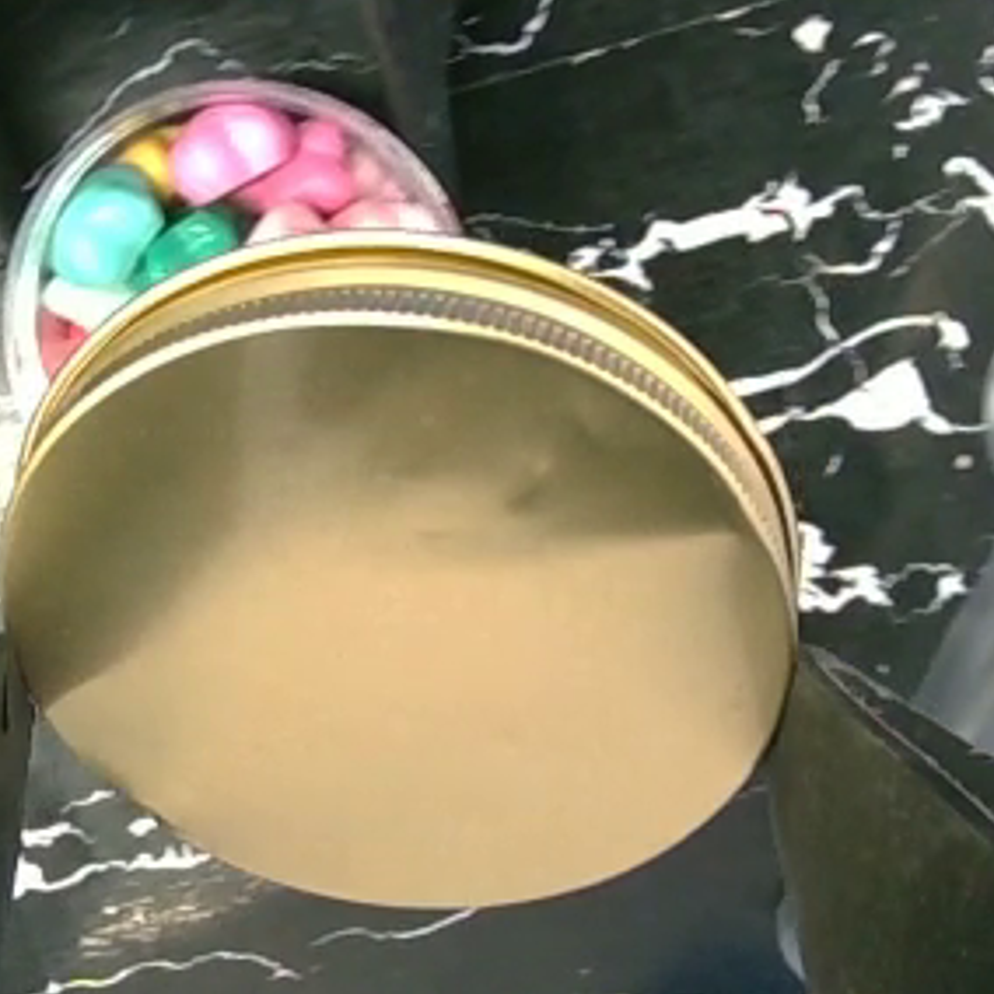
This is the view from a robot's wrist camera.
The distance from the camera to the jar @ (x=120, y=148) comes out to 241 millimetres.
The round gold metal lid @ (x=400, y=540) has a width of 78 millimetres.
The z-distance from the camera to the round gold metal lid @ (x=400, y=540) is 132 millimetres.
